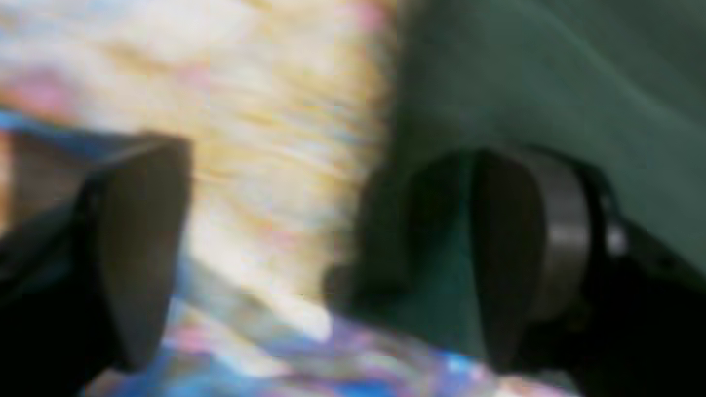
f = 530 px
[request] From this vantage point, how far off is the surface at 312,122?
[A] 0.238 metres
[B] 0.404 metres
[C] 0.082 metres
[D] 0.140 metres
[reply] [D] 0.140 metres
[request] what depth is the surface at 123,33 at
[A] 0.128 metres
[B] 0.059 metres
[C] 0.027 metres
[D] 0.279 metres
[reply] [A] 0.128 metres
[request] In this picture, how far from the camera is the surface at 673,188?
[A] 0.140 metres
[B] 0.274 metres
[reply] [A] 0.140 metres
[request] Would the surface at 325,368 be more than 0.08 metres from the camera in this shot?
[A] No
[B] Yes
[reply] [B] Yes
